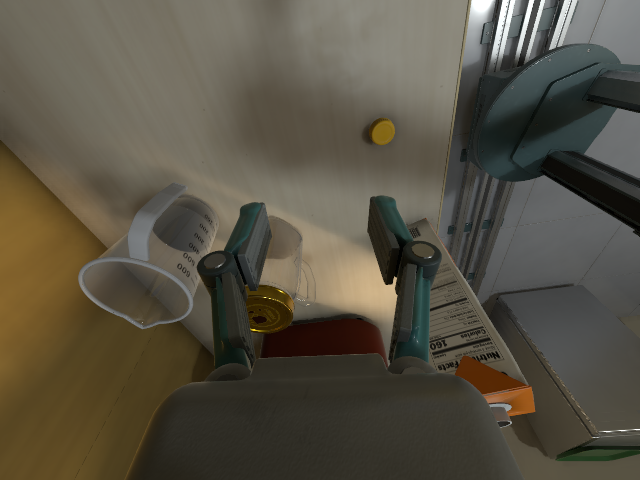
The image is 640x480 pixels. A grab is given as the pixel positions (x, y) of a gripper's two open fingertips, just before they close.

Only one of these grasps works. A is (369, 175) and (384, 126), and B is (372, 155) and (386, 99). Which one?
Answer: B

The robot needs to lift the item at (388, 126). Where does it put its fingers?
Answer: [[362, 145], [400, 113]]

